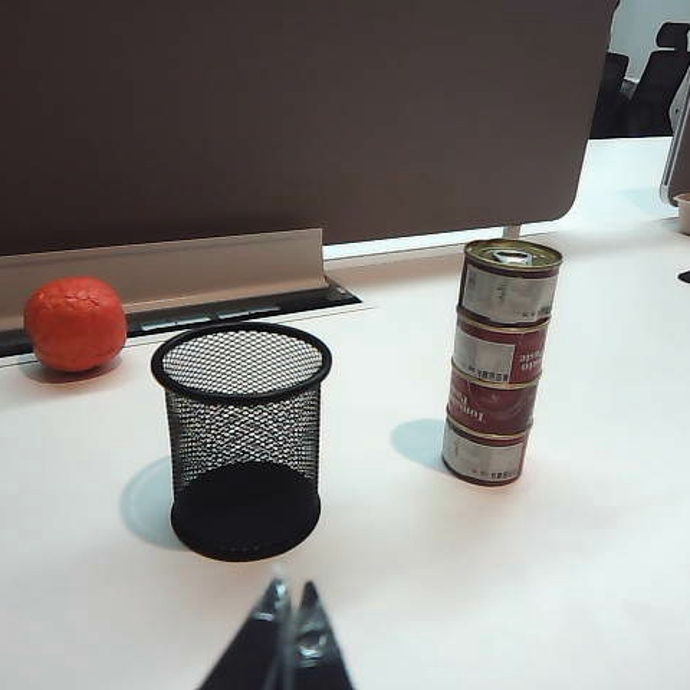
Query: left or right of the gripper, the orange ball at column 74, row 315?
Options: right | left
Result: left
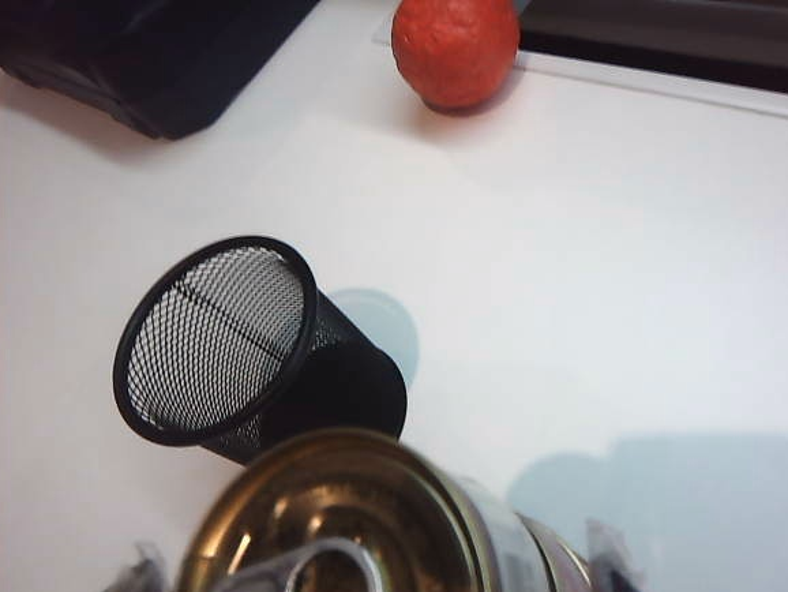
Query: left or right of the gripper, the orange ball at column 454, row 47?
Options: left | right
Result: right
